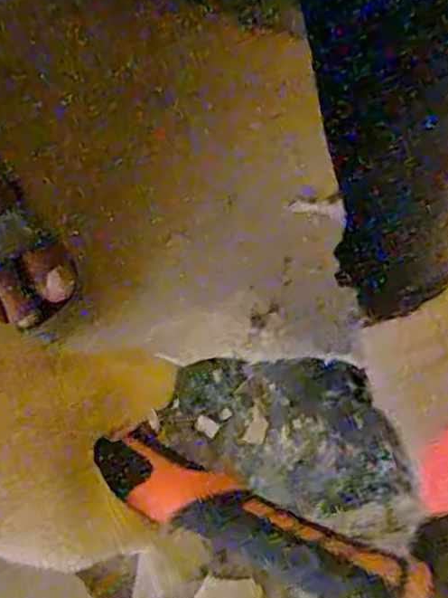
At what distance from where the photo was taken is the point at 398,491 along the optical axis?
0.430 m

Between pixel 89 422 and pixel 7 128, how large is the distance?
18.3 centimetres

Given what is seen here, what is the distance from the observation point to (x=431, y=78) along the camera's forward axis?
0.352 m

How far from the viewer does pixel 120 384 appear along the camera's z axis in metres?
0.432

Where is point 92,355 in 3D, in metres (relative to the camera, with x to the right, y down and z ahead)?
(-0.086, 0.038, 0.430)

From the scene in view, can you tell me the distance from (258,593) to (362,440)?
0.392 ft

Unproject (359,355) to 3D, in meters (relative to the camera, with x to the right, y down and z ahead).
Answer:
(0.088, 0.040, 0.454)

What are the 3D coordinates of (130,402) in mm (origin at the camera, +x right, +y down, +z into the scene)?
(-61, 68, 430)

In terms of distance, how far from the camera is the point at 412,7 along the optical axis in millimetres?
345

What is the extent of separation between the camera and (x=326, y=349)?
458mm

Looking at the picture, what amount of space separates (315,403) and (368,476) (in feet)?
0.190

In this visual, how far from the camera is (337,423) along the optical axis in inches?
17.61

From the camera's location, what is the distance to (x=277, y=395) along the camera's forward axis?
452 mm

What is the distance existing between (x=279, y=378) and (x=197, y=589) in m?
0.147

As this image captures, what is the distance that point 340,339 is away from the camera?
45.8 centimetres

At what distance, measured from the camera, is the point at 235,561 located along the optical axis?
1.322 ft
